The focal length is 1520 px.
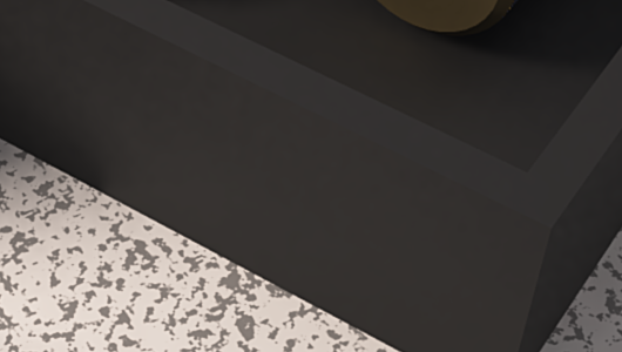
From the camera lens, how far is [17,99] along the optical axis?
1.490ft

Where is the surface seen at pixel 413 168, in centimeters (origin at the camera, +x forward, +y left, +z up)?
(37.5, -2.5, 0.2)

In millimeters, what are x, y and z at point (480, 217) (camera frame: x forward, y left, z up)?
(373, -42, -10)

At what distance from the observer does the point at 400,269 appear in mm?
403

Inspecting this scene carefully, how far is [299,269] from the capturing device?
42.9cm

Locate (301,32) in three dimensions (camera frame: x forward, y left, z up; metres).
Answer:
(0.511, 0.003, 0.048)

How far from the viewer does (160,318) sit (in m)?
0.430

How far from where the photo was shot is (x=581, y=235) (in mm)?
404

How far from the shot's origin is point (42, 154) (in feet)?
1.527

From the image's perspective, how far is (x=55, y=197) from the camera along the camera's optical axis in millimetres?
458

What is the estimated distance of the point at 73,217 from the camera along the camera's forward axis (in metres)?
0.453

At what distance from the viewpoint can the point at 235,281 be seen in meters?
0.441
